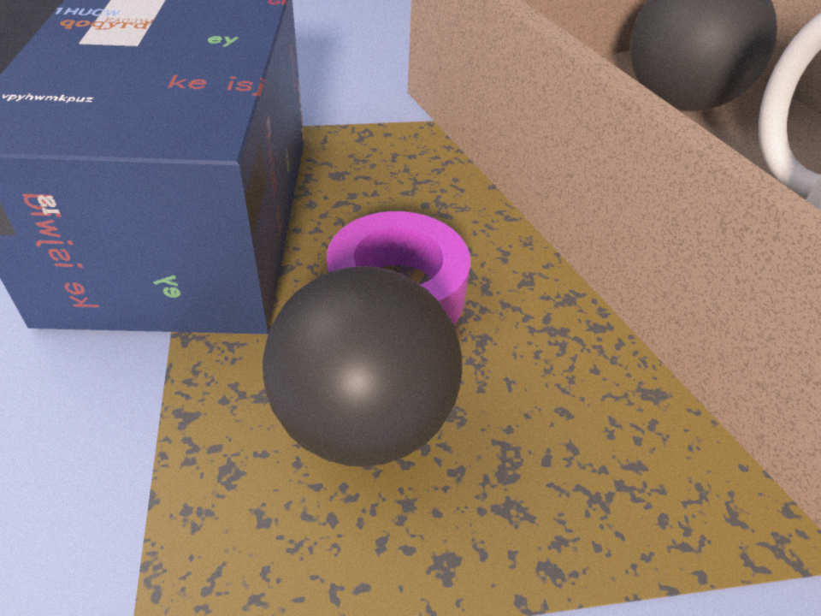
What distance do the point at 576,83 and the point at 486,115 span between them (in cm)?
6.5

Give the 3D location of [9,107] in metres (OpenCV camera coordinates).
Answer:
(-0.119, -0.059, 0.199)

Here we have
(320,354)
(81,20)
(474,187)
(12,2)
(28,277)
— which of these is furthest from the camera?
(12,2)

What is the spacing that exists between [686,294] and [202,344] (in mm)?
162

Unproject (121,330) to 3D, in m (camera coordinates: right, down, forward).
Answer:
(-0.101, 0.008, 0.234)

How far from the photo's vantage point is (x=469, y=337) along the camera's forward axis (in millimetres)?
240

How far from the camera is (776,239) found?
179 millimetres

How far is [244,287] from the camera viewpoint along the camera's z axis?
0.22 meters

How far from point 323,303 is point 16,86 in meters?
0.12

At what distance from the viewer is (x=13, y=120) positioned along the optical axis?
194mm

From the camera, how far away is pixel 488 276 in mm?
262

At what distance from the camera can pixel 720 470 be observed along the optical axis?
0.678ft

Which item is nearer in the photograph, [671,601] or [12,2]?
[671,601]

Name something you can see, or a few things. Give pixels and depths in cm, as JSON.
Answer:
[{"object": "ball", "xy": [362, 366], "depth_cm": 16.5}]

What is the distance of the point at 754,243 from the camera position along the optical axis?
7.30 inches

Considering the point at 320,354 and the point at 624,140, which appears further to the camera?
the point at 624,140

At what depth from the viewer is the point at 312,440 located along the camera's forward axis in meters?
0.17

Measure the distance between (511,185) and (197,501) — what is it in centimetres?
18.0
